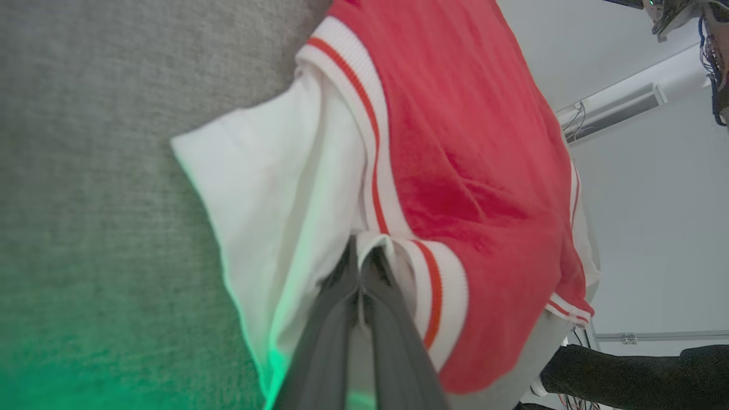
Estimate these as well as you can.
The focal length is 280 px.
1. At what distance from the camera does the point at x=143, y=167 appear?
6.5 centimetres
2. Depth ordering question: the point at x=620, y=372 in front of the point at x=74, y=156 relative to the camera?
Nope
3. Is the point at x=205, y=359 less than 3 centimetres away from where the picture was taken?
Nope
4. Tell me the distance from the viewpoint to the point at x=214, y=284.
7.4 centimetres
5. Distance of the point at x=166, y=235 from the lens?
6.7 centimetres
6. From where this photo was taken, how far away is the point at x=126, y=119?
6.4 centimetres
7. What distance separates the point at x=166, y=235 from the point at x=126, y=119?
2.9 centimetres
